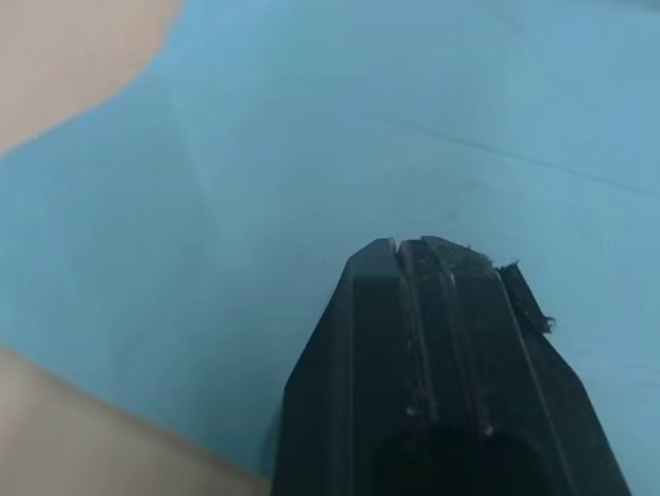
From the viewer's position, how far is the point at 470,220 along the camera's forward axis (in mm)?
102

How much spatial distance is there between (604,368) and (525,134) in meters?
0.04

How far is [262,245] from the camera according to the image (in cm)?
9.8

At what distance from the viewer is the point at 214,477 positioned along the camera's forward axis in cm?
8.5

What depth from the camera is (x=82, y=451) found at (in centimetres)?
8.7

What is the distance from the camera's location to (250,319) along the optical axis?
0.09m

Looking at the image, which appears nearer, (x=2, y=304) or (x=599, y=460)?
(x=599, y=460)

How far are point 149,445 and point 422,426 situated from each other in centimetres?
4.7

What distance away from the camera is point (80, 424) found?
0.09m

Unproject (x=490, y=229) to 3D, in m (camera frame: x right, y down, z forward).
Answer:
(0.029, -0.003, 0.101)

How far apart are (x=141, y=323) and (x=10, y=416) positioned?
0.02 m

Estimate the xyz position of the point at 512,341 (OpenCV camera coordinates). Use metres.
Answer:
(0.020, 0.010, 0.064)

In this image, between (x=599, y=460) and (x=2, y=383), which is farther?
(x=2, y=383)

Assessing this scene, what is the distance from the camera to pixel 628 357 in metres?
0.09

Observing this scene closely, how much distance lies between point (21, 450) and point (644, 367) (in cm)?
9.4

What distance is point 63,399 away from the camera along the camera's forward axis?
88mm

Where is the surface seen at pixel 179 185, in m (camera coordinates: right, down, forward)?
(-0.026, -0.011, 0.101)

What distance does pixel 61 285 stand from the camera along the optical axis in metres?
0.09

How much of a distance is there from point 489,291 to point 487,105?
53 millimetres

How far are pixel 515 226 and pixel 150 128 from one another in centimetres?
6.8

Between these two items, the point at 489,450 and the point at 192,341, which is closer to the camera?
the point at 489,450
